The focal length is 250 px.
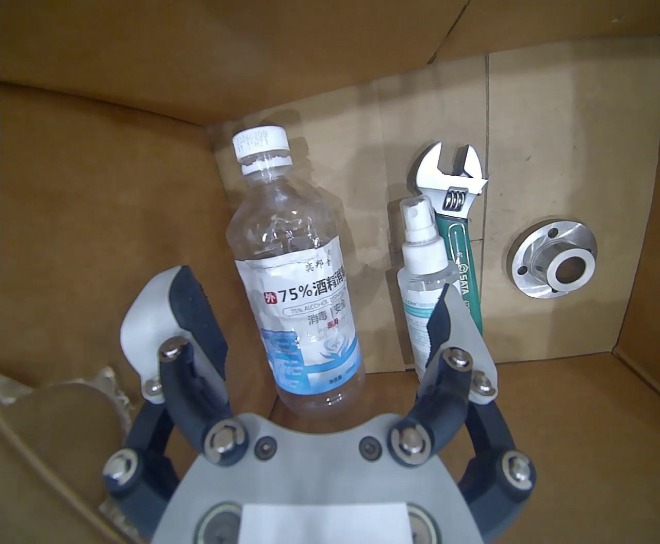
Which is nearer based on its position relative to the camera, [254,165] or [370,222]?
[254,165]

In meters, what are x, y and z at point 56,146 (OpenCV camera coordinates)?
(-0.103, -0.050, 0.087)

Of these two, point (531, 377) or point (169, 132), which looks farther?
point (531, 377)

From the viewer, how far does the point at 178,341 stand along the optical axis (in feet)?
0.268

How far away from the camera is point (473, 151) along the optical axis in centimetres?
15.0

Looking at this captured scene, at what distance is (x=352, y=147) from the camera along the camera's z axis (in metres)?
0.165

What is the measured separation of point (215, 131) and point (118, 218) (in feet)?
0.348

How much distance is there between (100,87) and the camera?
9.2 centimetres

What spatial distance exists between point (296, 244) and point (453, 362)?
9.2cm

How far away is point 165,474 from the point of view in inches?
2.62

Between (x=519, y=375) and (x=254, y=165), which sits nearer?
(x=254, y=165)

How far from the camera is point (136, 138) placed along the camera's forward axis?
0.123 m

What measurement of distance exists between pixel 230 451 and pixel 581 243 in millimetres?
235

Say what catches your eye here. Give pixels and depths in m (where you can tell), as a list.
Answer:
- metal flange (553, 257): 0.157 m
- box (104, 179): 0.105 m
- green-handled wrench (455, 206): 0.162 m
- small spray bottle (425, 252): 0.159 m
- clear bottle (290, 268)

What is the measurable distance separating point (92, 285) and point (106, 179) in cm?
4.9

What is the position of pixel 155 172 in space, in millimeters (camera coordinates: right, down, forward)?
(-92, -57, 133)

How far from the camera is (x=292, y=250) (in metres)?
0.136

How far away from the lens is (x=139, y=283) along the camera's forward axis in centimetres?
11.7
